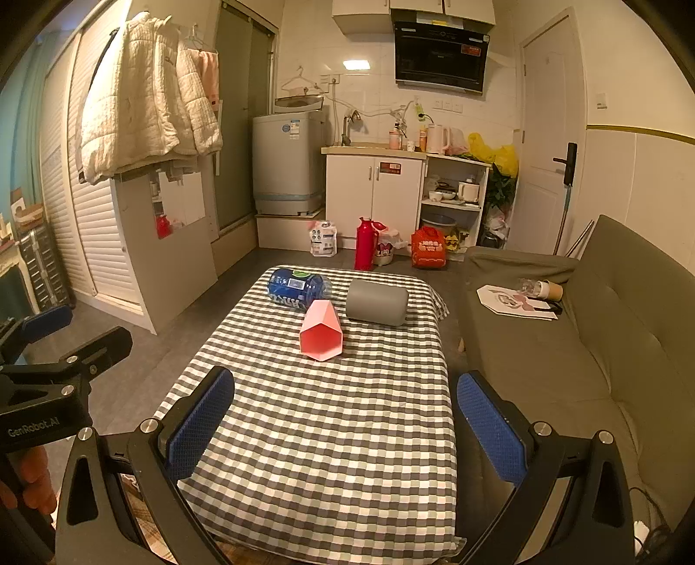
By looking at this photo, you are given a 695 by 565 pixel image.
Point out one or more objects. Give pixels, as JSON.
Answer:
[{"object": "grey sofa", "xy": [587, 348]}]

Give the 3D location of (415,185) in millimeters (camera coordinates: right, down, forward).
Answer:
(476, -758, 1761)

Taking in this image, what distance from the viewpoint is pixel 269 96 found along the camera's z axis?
184.8 centimetres

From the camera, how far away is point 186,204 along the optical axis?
1235 millimetres

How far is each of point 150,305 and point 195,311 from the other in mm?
288

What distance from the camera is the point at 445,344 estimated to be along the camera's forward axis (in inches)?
46.48

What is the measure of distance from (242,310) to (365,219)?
4.245 ft

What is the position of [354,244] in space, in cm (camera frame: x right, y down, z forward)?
(5.2, -37.2, 207.8)

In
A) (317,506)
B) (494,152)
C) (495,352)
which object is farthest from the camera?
(494,152)

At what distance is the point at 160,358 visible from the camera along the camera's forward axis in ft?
3.28

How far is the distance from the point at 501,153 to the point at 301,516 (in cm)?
226.0

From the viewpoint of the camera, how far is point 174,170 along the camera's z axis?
1.03m

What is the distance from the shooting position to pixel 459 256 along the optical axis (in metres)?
2.01

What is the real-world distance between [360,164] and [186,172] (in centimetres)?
116.8

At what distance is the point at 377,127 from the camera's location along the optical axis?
75.83 inches

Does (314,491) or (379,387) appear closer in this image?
(314,491)

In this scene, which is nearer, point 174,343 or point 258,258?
point 174,343

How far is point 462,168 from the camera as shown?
70.86 inches
